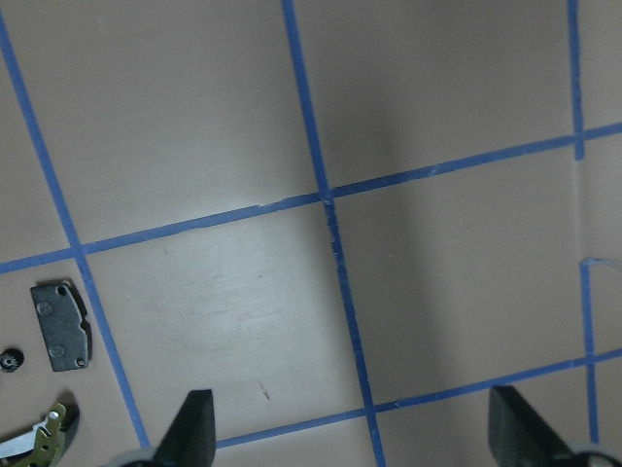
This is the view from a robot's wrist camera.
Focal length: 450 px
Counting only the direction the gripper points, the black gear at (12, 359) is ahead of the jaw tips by 26.9 cm.
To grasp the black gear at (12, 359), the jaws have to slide left.
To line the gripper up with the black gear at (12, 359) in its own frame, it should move 31.1 cm left and 9.6 cm down.
